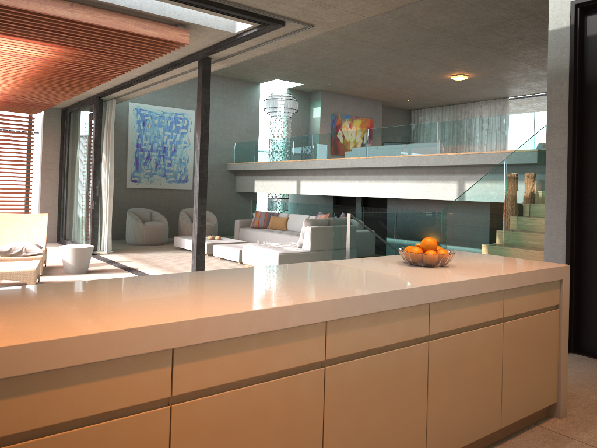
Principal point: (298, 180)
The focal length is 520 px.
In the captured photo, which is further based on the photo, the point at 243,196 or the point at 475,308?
the point at 243,196

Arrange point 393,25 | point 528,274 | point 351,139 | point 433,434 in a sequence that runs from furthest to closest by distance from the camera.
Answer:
point 351,139 > point 393,25 > point 528,274 > point 433,434

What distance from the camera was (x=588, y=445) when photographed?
272 cm

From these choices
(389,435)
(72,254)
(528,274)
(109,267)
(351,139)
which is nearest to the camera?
(389,435)

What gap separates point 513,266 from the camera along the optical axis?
2.97m

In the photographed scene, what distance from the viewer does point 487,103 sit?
16.3m

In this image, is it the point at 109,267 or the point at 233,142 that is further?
the point at 233,142

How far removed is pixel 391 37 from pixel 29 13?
22.9ft

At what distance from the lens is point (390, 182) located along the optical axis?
31.9 feet

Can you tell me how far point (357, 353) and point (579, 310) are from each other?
10.5 ft

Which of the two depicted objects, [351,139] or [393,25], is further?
[351,139]

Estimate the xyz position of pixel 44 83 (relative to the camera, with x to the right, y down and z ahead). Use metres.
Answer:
(-3.75, -1.44, 7.60)

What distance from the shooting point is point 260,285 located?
215cm

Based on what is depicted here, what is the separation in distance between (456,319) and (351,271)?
54 cm

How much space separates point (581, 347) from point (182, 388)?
13.1 ft

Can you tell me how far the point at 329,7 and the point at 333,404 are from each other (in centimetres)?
360

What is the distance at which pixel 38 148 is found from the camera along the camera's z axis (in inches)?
704

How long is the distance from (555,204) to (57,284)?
399 centimetres

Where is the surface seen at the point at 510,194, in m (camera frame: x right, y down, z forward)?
(2.72, 0.18, 6.62)

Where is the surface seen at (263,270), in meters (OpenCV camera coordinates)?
(-0.17, 0.44, 2.53)

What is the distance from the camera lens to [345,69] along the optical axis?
1271 cm

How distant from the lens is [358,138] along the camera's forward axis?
33.9ft

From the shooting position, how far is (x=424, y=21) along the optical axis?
29.4 feet
